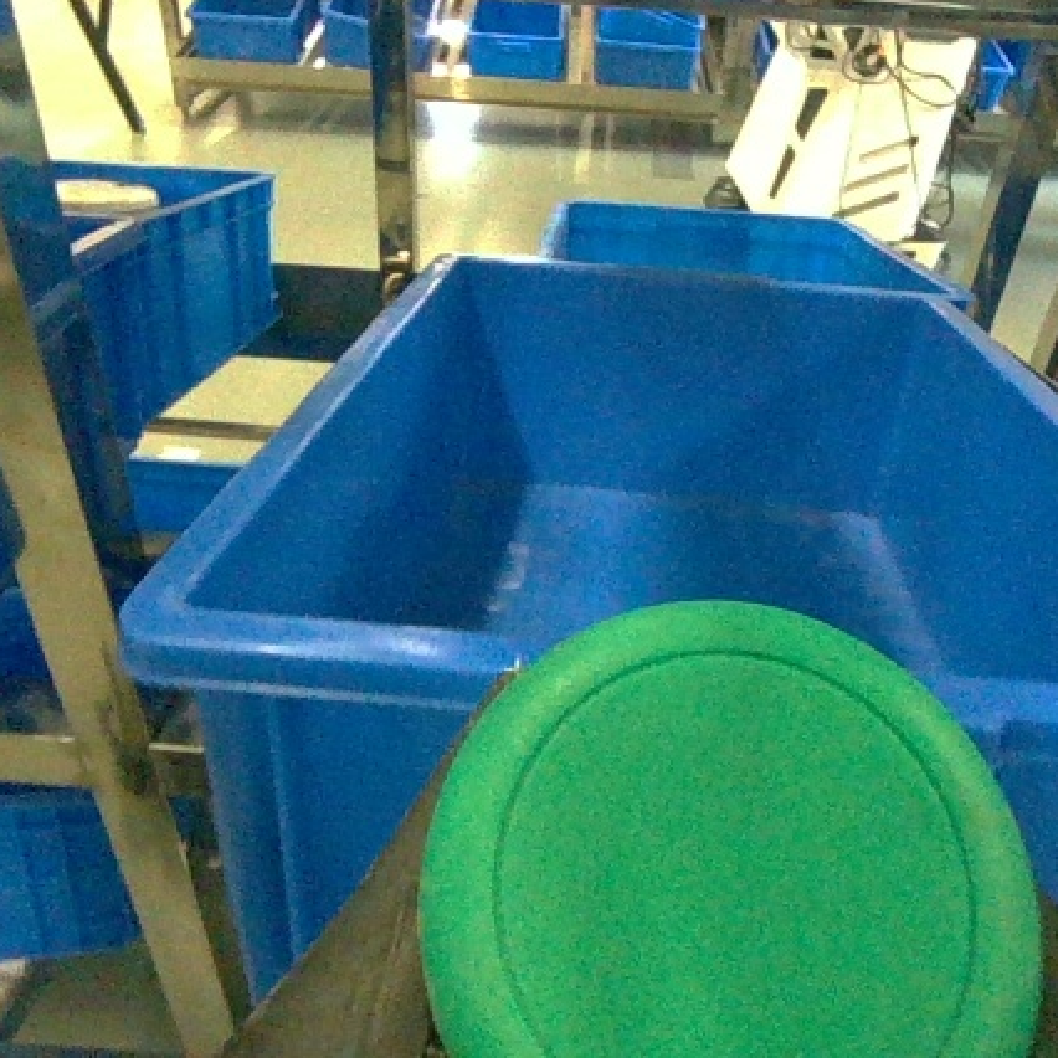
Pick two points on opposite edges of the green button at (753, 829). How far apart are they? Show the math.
Actual size ≈ 4.0 cm
Edges: (428, 829), (1019, 829)
Size in the image = 1019 - 428 = 591 px
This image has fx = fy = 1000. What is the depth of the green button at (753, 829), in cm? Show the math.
Distance = focal length · actual size / size in the image = 1000 · 4.0 / 591 = 6.8 cm
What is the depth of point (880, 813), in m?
0.067
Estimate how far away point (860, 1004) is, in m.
0.061
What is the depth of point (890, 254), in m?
0.952
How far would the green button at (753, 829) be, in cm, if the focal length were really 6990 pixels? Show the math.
Distance = focal length · actual size / size in the image = 6990 · 4.0 / 591 = 47.3 cm
